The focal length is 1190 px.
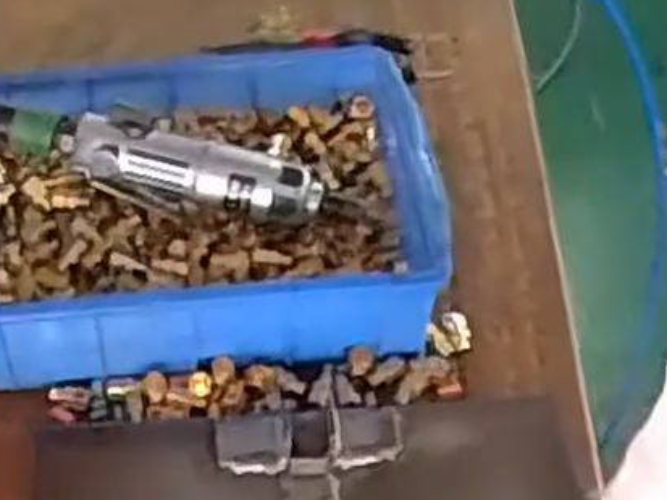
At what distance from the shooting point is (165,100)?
0.771 metres

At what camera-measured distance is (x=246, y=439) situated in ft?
2.158

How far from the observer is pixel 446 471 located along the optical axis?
654 millimetres

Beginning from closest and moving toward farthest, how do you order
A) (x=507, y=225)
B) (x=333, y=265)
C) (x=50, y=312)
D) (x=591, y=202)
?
(x=50, y=312) < (x=333, y=265) < (x=507, y=225) < (x=591, y=202)

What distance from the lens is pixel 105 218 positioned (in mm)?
734

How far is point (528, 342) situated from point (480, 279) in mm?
53

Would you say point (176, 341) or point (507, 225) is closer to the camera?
point (176, 341)

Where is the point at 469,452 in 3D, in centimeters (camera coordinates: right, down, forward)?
(7.2, 11.0, 66.2)

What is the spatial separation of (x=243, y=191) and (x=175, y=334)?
0.101 meters

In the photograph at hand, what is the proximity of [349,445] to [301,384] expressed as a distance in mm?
53

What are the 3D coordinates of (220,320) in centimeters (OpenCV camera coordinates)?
(-6.3, 3.9, 65.9)

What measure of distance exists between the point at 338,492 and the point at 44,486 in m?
0.158

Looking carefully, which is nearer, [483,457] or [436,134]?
[483,457]

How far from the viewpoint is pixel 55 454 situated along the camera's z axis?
64.0cm

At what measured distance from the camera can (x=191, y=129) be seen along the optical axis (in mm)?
774

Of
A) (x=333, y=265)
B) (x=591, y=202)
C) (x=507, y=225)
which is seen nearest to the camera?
(x=333, y=265)

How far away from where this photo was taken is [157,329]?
659mm

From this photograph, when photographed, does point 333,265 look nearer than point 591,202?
Yes

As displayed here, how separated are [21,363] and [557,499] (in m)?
0.303

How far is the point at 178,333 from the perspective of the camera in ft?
2.177

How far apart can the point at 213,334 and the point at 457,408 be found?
0.142 metres

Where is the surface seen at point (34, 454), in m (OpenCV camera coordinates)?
(-0.163, 0.112, 0.639)

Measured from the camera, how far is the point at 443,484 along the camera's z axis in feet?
2.132
